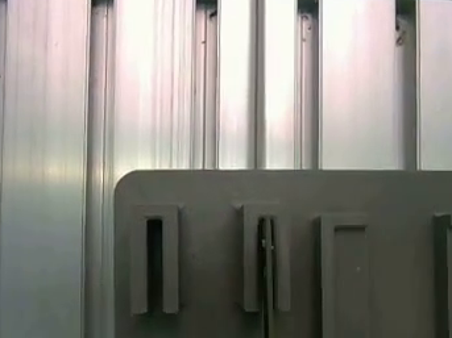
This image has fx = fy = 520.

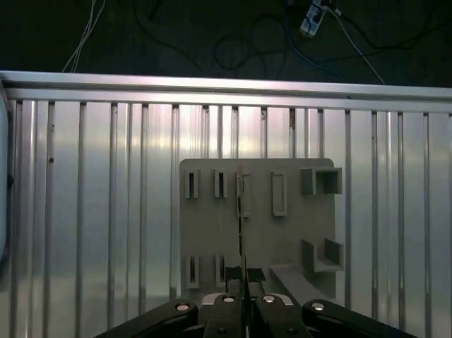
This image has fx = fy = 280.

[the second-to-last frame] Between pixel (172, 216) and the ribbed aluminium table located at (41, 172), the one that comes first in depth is pixel (172, 216).
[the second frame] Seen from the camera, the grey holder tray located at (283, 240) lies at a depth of 37.0 cm.
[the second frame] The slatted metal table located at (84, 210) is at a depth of 35.8 cm.
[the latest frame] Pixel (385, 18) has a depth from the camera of 128.1 cm.
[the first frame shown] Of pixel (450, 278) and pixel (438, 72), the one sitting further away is pixel (438, 72).
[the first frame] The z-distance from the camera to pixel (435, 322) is 18.8 cm.
